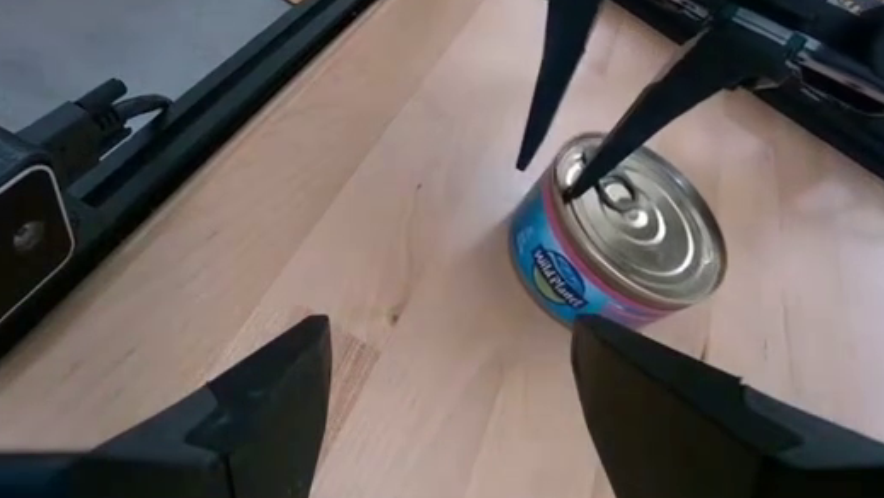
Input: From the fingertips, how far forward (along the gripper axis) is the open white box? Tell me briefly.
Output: I can't spot any open white box.
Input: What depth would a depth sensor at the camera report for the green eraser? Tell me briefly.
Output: I don't see any green eraser in this image.
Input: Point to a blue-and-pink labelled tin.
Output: 619,241
